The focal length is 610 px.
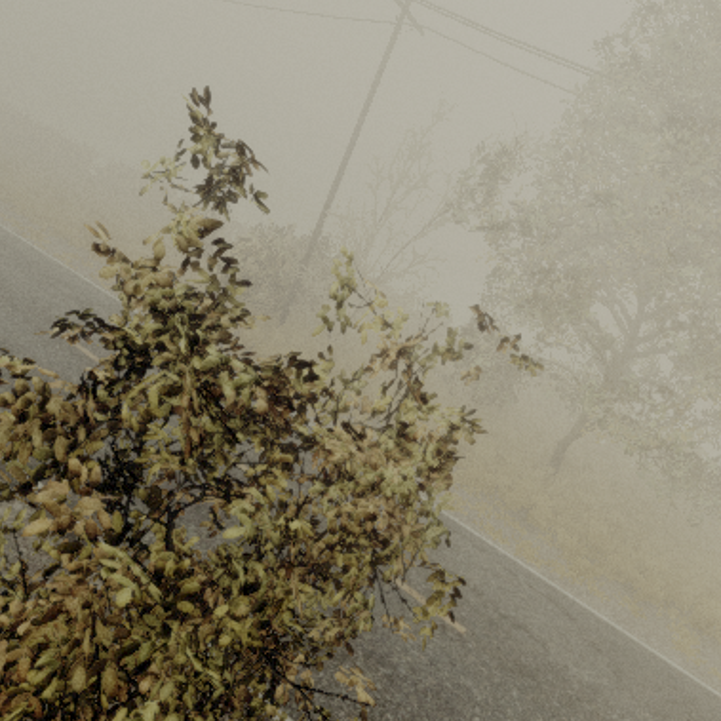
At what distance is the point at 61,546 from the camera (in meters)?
3.23

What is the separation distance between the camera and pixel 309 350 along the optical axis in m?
20.6

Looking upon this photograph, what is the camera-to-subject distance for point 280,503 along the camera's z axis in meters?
5.40

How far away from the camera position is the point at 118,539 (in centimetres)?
342

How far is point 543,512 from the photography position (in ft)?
51.5

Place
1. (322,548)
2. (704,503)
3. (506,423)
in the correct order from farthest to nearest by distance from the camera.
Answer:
(506,423) → (704,503) → (322,548)

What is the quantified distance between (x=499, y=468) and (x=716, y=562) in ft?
22.2

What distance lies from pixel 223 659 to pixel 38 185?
3150 cm

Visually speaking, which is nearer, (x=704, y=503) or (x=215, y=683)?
(x=215, y=683)

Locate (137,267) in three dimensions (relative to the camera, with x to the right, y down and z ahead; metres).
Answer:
(-1.41, -0.58, 3.90)

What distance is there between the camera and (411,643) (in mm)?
9181

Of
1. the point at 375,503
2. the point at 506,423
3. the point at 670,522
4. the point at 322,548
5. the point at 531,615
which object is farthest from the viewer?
the point at 506,423

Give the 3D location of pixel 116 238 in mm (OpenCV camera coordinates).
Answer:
(-10204, -5061, 25884)

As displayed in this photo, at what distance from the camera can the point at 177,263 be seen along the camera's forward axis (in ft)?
84.3

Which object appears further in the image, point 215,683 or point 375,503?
point 375,503

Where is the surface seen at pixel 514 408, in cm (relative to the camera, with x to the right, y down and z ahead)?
(613, 193, 2402)

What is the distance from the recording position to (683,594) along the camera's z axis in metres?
15.0

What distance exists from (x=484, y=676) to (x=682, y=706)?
4050 millimetres

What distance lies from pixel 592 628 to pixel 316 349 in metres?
13.7

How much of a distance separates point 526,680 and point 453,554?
3110mm

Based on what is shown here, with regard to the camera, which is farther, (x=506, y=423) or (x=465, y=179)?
(x=506, y=423)

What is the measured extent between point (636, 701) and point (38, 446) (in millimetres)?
10538
